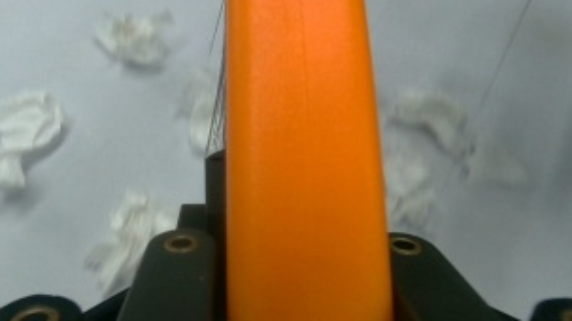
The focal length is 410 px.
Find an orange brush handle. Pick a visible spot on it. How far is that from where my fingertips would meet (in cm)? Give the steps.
Where the fingertips would meet: pixel (259, 205), depth ≈ 10.8 cm
Orange brush handle: pixel (310, 286), depth ≈ 7.1 cm
Ahead = object depth - fingertip depth = 7.1 - 10.8 = -3.7 cm
Right of the fingertips ≈ 0.7 cm
Down from the fingertips ≈ 1.6 cm
Straight-line distance = √(ahead² + right² + down²) = √((-3.7)² + 0.7² + 1.6²) = 4.1 cm
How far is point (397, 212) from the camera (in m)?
0.230
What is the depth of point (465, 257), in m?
0.221
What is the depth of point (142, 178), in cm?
22.5
